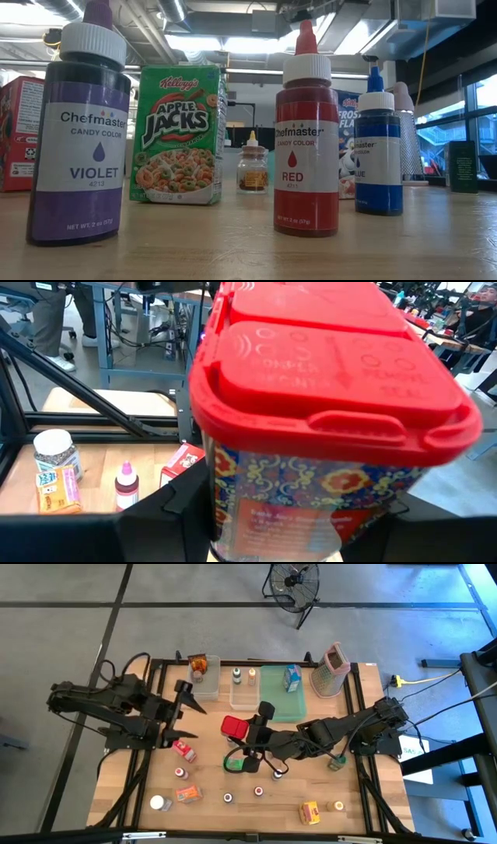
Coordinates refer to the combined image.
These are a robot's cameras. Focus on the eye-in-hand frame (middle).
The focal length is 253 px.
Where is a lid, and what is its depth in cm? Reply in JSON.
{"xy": [326, 356], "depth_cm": 5.1}
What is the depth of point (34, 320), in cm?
154.4
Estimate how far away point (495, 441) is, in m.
2.524
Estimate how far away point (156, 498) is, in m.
0.065
